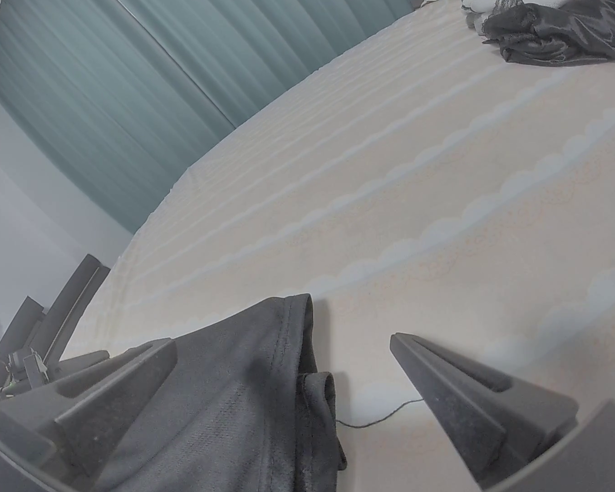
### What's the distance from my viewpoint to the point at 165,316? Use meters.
The depth is 0.258 m.

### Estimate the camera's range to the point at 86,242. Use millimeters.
Estimated at 1570 mm.

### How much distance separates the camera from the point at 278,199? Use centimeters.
27.8 cm.

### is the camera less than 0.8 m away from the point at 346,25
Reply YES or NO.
NO

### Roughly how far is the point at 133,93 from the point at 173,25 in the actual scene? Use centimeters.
Somewhere around 54.5 cm.

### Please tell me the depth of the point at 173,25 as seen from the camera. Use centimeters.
87.5 cm from the camera.

